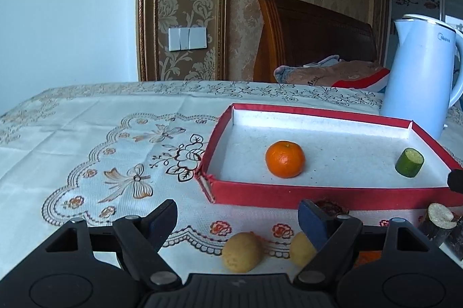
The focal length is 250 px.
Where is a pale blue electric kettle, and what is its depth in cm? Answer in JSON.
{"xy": [419, 93], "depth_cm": 37.4}
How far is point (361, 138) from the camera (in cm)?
36.3
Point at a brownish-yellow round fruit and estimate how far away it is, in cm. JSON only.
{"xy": [243, 251], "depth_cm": 16.0}
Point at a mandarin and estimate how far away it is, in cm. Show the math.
Location: (284, 157)
Endpoints: (265, 159), (305, 159)
Span in the image = 305 - 265 = 40 px
True span ≈ 4.3 cm
Depth = focal length · true span / span in the image = 250 · 4.3 / 40 = 26.9 cm
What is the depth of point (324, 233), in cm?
10.2
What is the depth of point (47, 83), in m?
0.714
